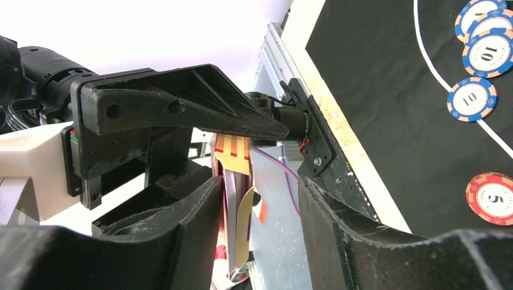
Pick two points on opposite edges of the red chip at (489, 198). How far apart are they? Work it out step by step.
Real size: about 4.1 cm
Edge pixels: (489, 172), (489, 222)
Size in the image = 222 - 172 = 50 px
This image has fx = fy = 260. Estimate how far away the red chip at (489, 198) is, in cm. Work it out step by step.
Depth = focal length * real size / size in the image = 260 * 4.1 / 50 = 21.3 cm
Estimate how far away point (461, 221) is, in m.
0.249
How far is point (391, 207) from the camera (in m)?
0.325
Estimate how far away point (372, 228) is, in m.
0.076
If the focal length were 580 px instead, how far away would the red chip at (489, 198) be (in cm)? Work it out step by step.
Depth = focal length * real size / size in the image = 580 * 4.1 / 50 = 47.6 cm
